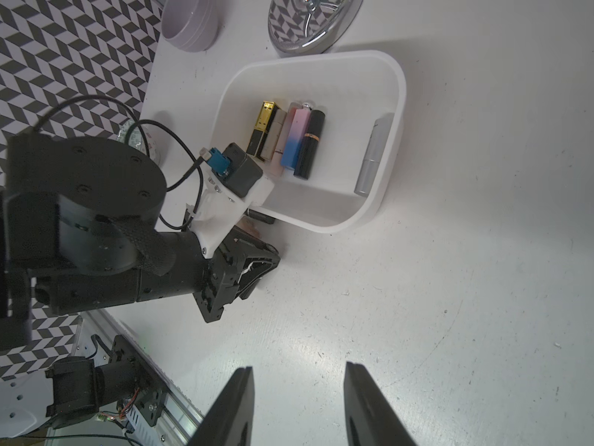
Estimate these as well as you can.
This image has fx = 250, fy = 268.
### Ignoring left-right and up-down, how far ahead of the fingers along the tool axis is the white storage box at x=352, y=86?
Approximately 10.0 inches.

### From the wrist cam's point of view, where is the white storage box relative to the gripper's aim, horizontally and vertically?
Roughly 2.9 inches to the right and 4.0 inches up.

